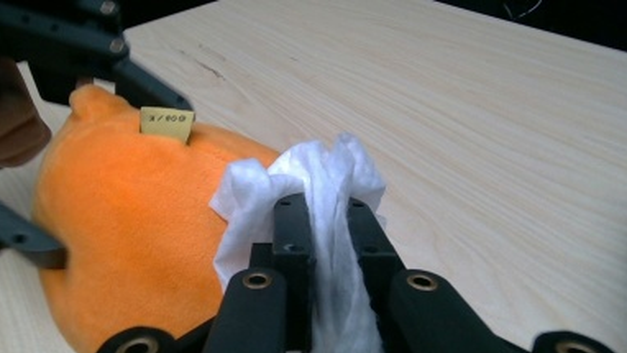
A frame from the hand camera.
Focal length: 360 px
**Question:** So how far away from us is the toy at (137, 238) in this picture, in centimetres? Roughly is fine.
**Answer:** 9 cm.

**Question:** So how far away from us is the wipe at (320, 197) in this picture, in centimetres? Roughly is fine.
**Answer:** 10 cm.

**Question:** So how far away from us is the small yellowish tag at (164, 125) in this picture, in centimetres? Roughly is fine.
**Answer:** 12 cm.

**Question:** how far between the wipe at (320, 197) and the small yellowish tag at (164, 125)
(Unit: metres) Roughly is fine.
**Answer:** 0.06 m.

